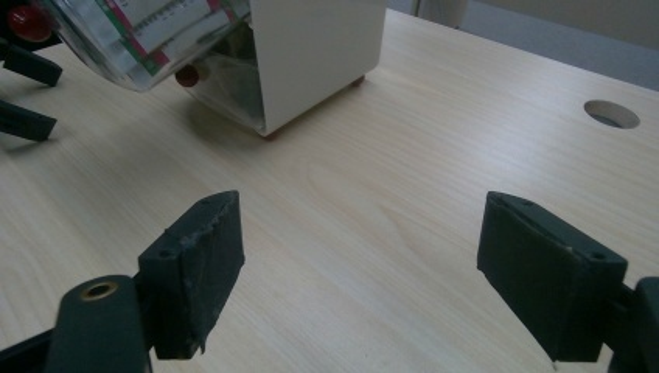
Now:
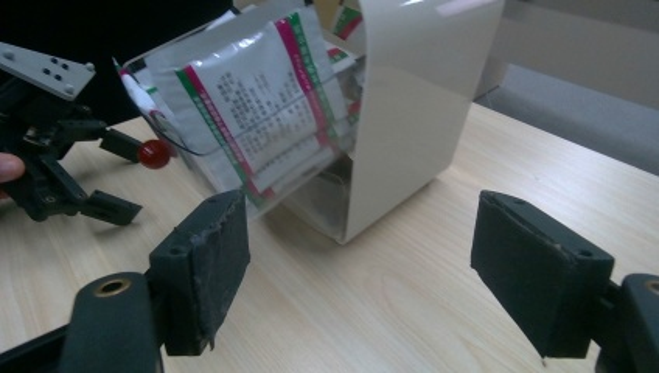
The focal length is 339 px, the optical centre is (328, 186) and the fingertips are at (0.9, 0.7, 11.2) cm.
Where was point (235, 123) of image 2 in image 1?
out of view
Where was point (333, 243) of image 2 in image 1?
[254, 135]
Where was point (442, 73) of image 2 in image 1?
out of view
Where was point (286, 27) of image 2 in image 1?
out of view
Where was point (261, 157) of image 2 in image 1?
[139, 7]
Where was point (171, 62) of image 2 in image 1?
out of view
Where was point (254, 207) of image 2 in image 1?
[146, 72]
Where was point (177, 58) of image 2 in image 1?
out of view
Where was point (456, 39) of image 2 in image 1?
out of view
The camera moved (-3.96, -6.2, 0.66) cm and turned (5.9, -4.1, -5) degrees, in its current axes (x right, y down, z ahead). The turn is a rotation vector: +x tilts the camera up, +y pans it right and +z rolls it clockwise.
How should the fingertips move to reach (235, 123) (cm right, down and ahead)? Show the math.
Same point in image 1: out of view, so can't triangulate
Estimated depth ≈ 15.8 cm
Right of the camera = (x - centre x) * depth / focal length = (235 - 328) * 15.8 / 339 = -4.3 cm
Down from the camera = (y - centre y) * depth / focal length = (123 - 186) * 15.8 / 339 = -2.9 cm
From the fingertips = (right, down, depth) - fingertips = (-4.3, -2.9, 15.8) - (0.9, 0.7, 11.2) = (-5.2, -3.6, 4.6) cm
Between the fingers? no
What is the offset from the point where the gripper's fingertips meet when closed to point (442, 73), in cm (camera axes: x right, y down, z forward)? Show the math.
Same point in image 1: out of view, so can't triangulate
Estimated depth ≈ 23.1 cm
Right of the camera = (x - centre x) * depth / focal length = (442 - 328) * 23.1 / 339 = 7.8 cm
Down from the camera = (y - centre y) * depth / focal length = (73 - 186) * 23.1 / 339 = -7.7 cm
From the fingertips = (right, down, depth) - fingertips = (7.8, -7.7, 23.1) - (0.9, 0.7, 11.2) = (6.9, -8.4, 11.9) cm
Between the fingers? no
